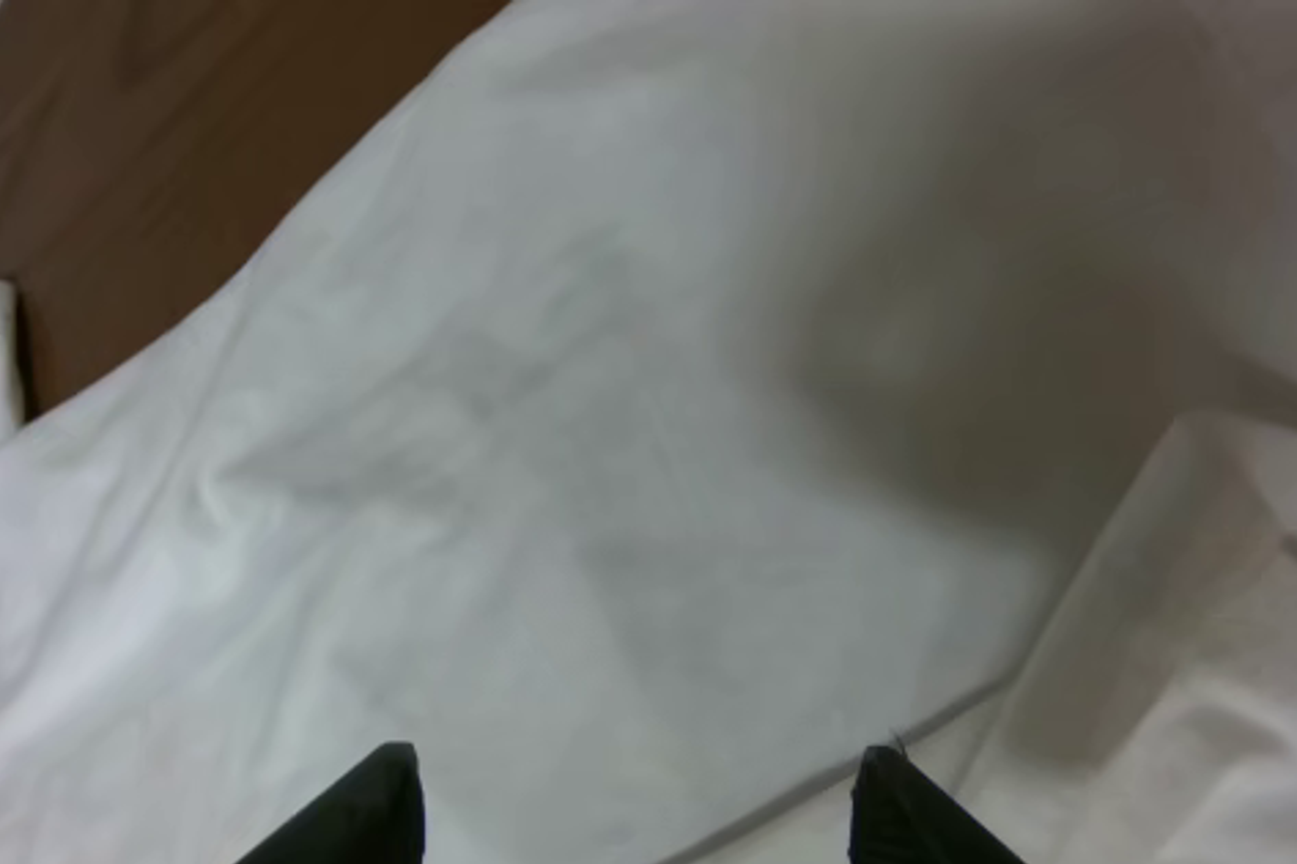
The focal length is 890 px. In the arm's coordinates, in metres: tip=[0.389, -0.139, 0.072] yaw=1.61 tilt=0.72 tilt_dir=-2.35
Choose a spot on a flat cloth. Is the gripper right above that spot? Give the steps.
Flat cloth: at (675, 412)
Spot straight below the gripper: (863, 707)
Gap right in the image ≈ -0.040 m
Gap up in the image ≈ 0.059 m
Image right, in the arm's axes = (cos(yaw), sin(yaw)) = (cos(1.61), sin(1.61)) = (-0.039, 0.999)
Image up, in the arm's axes = (-sin(yaw), cos(yaw)) = (-0.999, -0.039)
Move = gap right × image right + gap up × image up = -0.040 × (-0.039, 0.999) + 0.059 × (-0.999, -0.039) = (-0.057, -0.042) m
Goal = tip + move = (0.389, -0.139) + (-0.057, -0.042) = (0.332, -0.181) m
Distance to move = √((-0.057)² + (-0.042)²) = 0.071 m
Lined up (within 0.02 m)? 0.071 ≥ 0.02, so no
